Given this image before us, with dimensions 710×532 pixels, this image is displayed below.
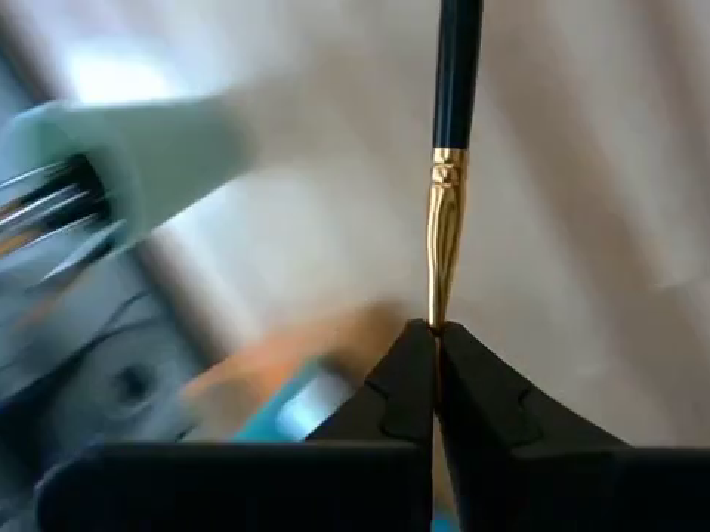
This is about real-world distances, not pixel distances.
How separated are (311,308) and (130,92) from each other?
0.202 meters

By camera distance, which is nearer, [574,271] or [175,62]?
[574,271]

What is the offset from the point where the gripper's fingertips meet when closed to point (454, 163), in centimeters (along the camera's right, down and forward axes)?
(0.1, -4.0, -1.5)

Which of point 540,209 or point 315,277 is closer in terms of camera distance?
point 540,209

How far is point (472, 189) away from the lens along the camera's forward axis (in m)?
0.265

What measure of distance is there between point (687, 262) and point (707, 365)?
63 millimetres

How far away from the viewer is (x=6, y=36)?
38.9cm

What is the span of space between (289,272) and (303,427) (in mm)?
130

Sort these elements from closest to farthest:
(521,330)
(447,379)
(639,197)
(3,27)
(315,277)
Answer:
(447,379) → (639,197) → (521,330) → (315,277) → (3,27)

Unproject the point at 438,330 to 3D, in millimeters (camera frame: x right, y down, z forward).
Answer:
(18, 13, 99)

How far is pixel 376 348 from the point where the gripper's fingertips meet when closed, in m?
0.195

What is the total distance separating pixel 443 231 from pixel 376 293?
23.3cm

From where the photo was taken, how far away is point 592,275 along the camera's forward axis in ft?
0.828

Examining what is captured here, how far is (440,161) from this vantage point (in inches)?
3.70

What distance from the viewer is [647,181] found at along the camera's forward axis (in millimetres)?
220

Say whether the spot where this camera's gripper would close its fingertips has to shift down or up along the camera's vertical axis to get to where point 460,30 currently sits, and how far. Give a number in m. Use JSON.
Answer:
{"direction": "up", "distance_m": 0.064}

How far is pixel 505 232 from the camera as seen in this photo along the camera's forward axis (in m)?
0.266

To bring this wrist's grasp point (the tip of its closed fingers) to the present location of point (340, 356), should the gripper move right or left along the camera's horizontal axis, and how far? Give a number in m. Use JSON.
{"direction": "left", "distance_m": 0.026}

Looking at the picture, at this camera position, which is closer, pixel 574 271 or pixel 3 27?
pixel 574 271

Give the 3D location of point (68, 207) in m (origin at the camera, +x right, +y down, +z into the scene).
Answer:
(-0.162, -0.033, 0.283)

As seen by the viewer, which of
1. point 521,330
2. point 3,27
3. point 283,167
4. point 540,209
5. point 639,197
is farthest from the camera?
point 3,27

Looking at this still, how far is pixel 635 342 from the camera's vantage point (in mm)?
256

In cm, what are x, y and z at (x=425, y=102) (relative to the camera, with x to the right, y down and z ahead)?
(3.8, -8.8, 25.7)

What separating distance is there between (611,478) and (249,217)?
1.107 feet

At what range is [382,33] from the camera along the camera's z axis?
0.826ft

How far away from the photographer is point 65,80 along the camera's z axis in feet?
1.249

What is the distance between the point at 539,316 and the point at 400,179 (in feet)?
0.382
